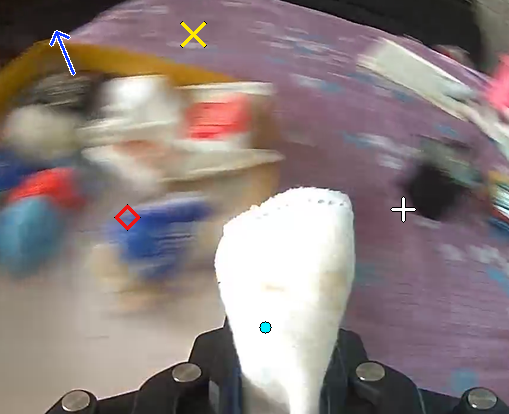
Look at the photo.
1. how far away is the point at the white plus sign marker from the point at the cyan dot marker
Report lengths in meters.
My estimate is 0.274 m.
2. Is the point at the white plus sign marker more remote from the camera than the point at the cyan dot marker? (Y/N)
Y
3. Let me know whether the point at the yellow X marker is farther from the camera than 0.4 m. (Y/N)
Y
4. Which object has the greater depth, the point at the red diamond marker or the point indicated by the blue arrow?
I think the point indicated by the blue arrow.
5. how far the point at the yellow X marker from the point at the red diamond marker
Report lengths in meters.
The distance is about 0.374 m.
